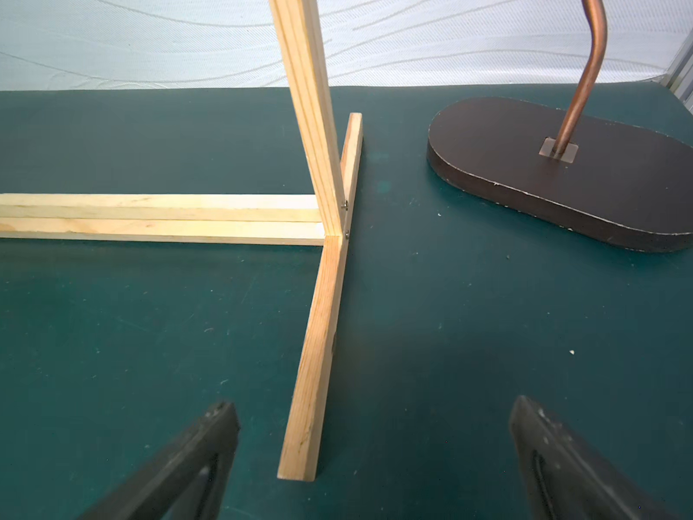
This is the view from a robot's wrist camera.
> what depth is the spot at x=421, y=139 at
0.300 metres
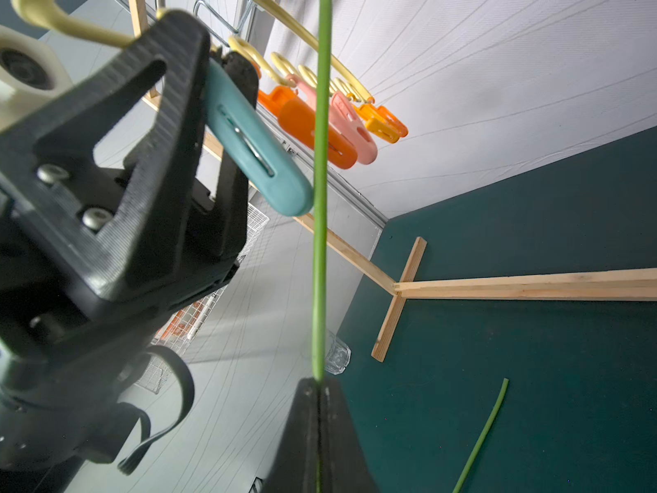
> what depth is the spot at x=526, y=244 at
0.456 metres
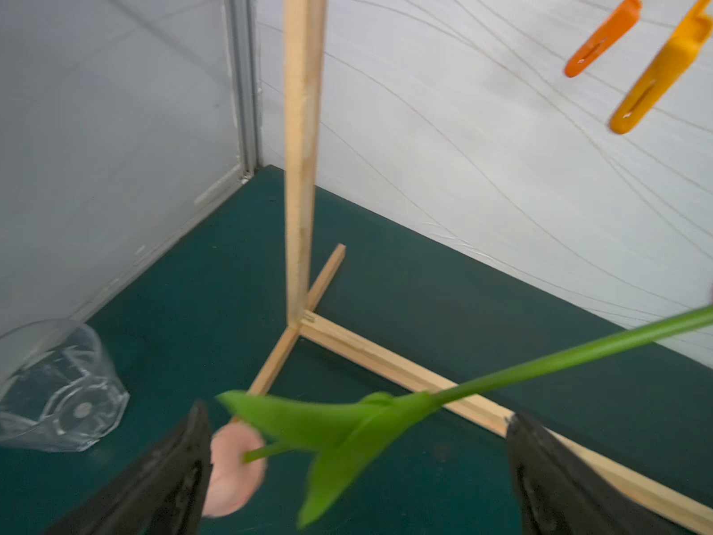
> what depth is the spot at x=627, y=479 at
0.304 metres
